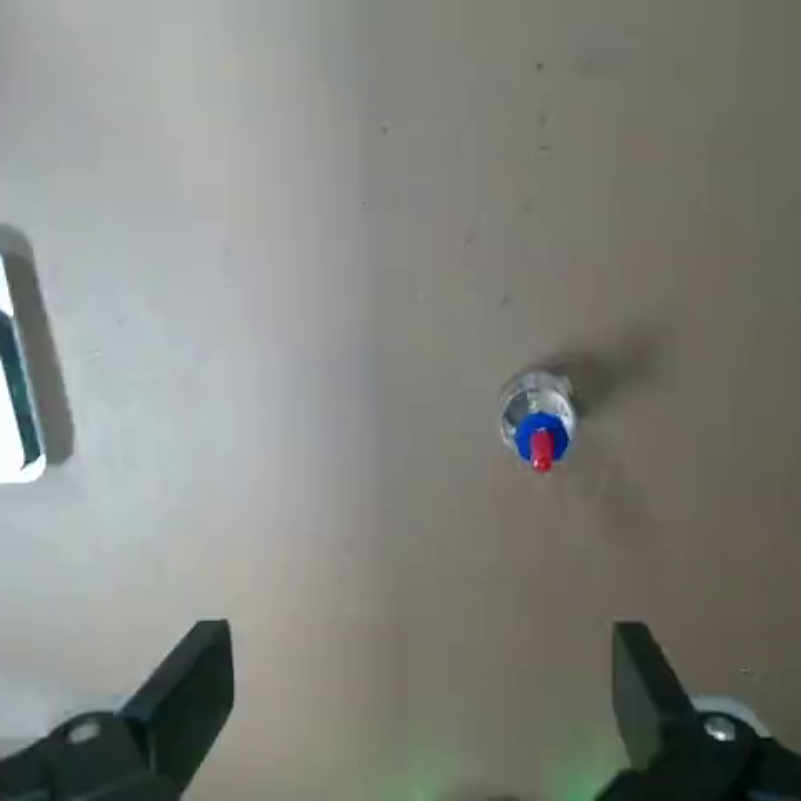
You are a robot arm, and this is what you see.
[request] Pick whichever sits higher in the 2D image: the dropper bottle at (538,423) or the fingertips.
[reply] the dropper bottle at (538,423)
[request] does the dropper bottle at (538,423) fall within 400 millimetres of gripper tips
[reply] yep
